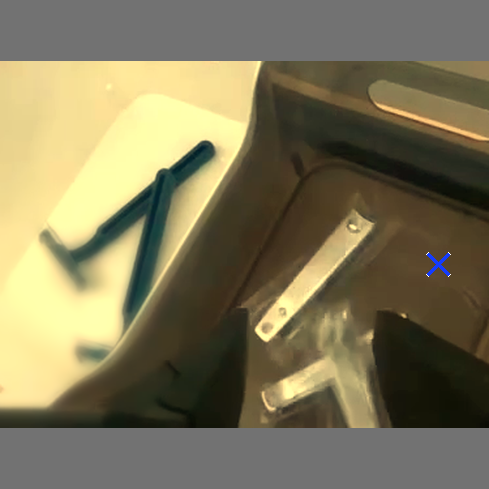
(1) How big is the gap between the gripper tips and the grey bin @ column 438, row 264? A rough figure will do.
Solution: 12 cm
